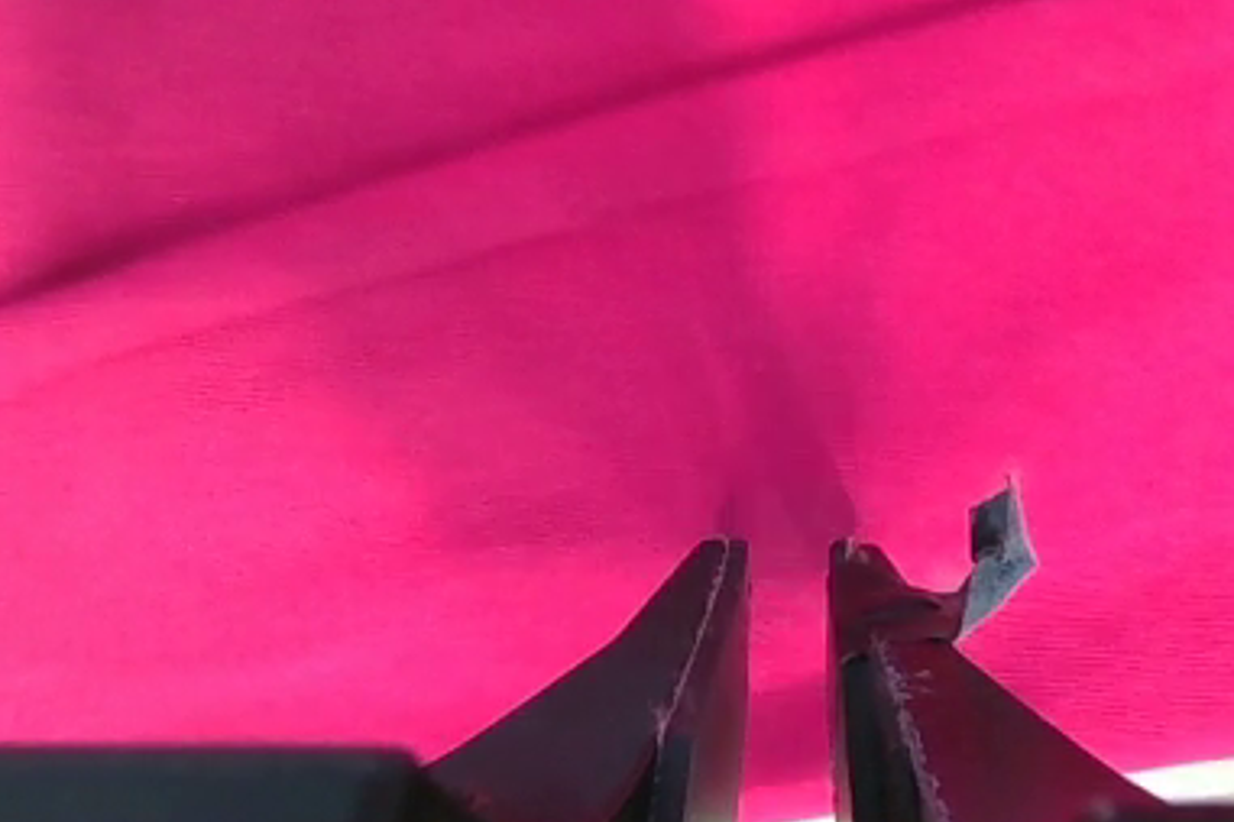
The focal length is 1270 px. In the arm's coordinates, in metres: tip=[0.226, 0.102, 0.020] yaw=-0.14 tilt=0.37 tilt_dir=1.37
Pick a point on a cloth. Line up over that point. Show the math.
Cloth: at (425, 134)
Going straight down, the gripper lands at: (783, 525)
Error right in the image ≈ -0.036 m
Error up in the image ≈ 0.050 m
Image right, in the arm's axes = (cos(yaw), sin(yaw)) = (cos(-0.14), sin(-0.14)) = (0.990, -0.140)
Image up, in the arm's axes = (-sin(yaw), cos(yaw)) = (0.140, 0.990)
Move = error right × image right + error up × image up = -0.036 × (0.990, -0.140) + 0.050 × (0.140, 0.990) = (-0.029, 0.055) m
New position = tip + move = (0.226, 0.102) + (-0.029, 0.055) = (0.197, 0.157) m
Length of the move = √((-0.029)² + 0.055²) = 0.062 m
Lined up to begin with (within 0.02 m)? 0.062 ≥ 0.02, so no
